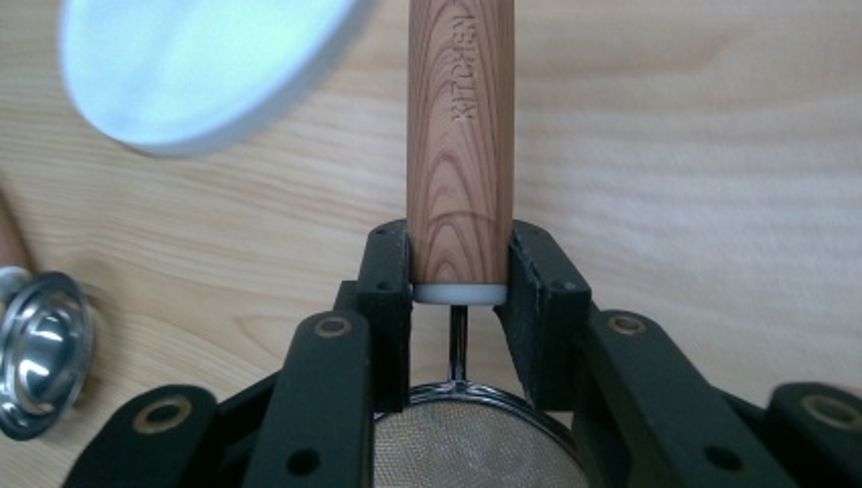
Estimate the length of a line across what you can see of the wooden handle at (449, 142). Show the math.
Real size ~ 2.3 cm
Endpoints: (409, 142), (513, 142)
Apparent size = 513 - 409 = 104 px
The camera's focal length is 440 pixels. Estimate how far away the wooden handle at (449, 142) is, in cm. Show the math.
Depth = focal length * real size / apparent size = 440 * 2.3 / 104 = 9.7 cm
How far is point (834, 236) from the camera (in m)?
0.115
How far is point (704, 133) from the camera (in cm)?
13.1
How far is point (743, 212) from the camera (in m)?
0.124
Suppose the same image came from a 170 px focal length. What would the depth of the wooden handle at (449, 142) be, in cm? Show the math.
Depth = focal length * real size / apparent size = 170 * 2.3 / 104 = 3.8 cm
